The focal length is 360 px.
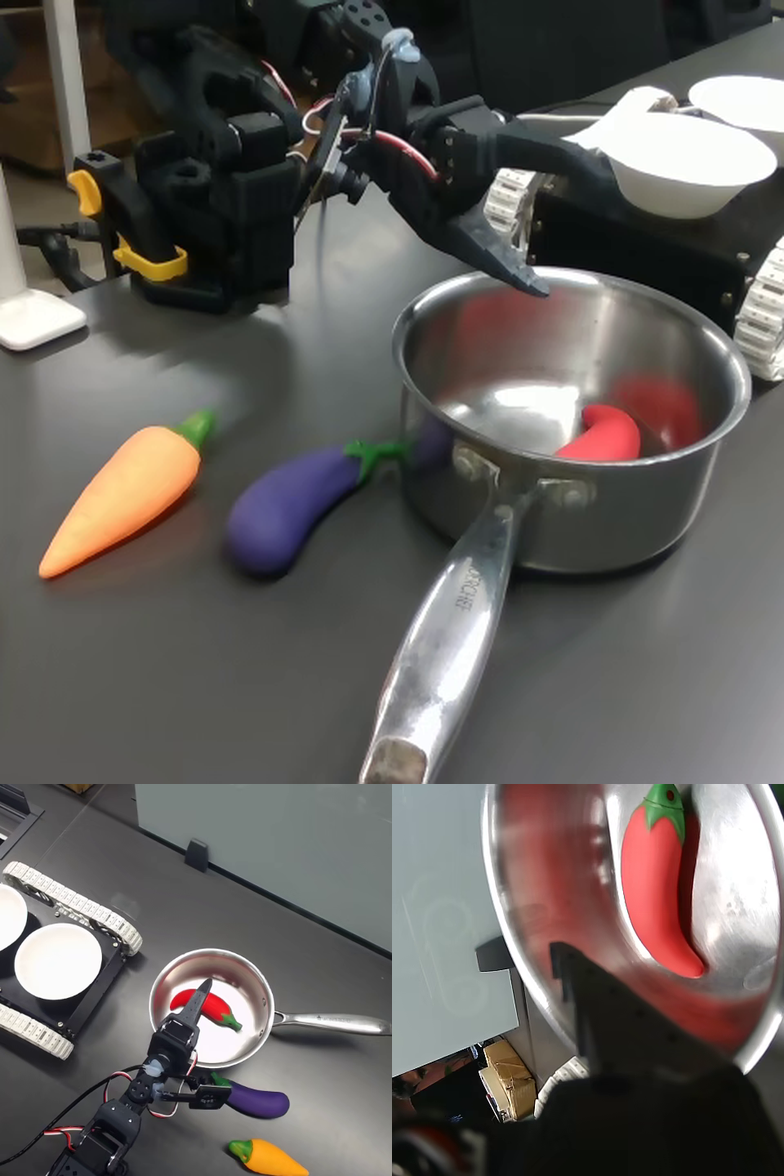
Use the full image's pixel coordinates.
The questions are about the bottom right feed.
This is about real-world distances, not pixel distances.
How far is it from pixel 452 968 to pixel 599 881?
0.319 metres

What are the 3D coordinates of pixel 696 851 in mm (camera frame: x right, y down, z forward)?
(70, -82, 203)

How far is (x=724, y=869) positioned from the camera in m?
0.194

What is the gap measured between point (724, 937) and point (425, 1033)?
18.41 inches

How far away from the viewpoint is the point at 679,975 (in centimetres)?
24.7

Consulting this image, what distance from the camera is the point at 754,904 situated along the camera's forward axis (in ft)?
0.613

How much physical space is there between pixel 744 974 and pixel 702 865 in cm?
7.4

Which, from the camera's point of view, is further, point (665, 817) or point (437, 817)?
point (437, 817)

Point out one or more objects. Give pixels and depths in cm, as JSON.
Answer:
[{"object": "steel pan", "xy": [543, 890], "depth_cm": 25.0}, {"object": "red chilli", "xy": [657, 890], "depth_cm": 21.6}]

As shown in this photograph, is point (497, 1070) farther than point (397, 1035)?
Yes

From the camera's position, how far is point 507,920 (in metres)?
0.244

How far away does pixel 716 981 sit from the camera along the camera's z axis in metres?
0.225

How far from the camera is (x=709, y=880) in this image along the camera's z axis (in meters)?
0.206

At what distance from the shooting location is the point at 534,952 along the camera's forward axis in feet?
0.813

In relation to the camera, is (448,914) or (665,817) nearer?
(665,817)

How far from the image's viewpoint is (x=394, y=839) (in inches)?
14.56

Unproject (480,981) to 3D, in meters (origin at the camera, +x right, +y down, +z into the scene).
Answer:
(-0.167, 0.003, 0.533)

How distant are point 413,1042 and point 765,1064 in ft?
1.623
